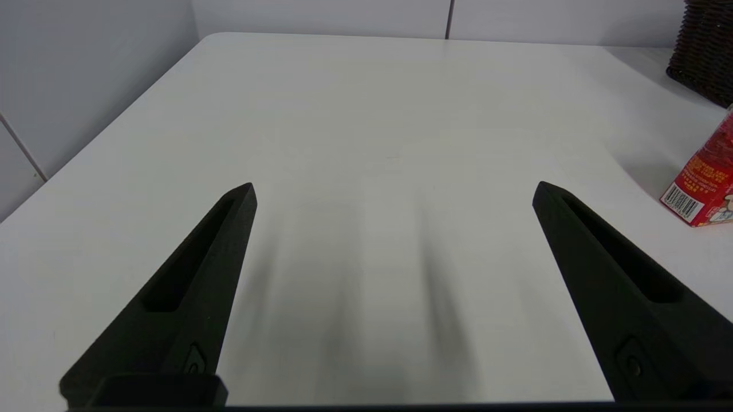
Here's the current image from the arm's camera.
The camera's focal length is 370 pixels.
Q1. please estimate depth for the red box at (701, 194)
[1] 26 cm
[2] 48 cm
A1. [1] 26 cm

